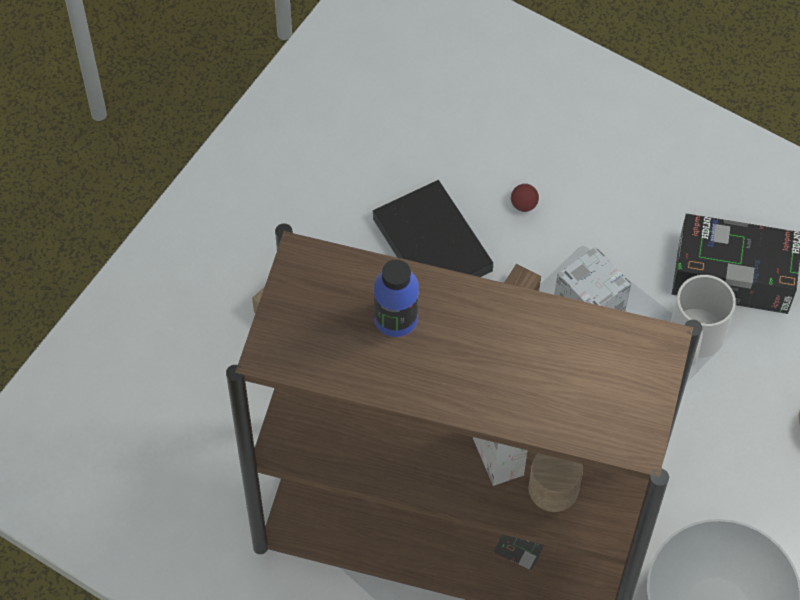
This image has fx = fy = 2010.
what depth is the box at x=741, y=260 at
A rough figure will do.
2.7 metres
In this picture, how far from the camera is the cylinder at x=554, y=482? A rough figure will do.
2.3 metres
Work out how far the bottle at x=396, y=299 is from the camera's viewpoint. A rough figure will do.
2.1 metres
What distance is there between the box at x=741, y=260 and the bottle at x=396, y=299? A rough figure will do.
0.8 metres
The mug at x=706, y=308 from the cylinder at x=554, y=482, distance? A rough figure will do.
0.6 metres
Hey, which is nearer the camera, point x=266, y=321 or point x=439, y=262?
point x=266, y=321
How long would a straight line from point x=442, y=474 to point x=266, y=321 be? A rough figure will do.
0.3 metres
